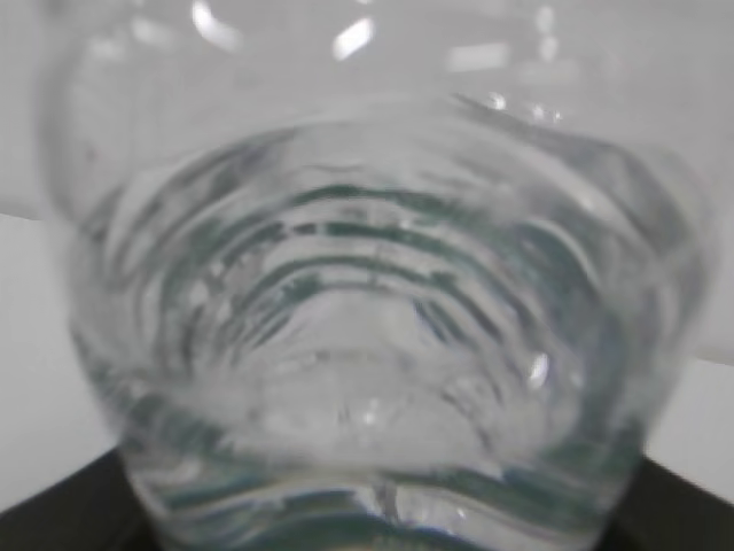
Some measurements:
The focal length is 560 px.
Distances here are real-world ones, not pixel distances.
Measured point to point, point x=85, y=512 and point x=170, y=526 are 1.2 centimeters apart.
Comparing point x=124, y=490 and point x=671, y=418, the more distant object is point x=671, y=418.
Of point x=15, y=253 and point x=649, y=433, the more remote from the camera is point x=15, y=253.
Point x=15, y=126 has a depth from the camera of 51.8 centimeters.
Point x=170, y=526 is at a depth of 7.4 centimeters.
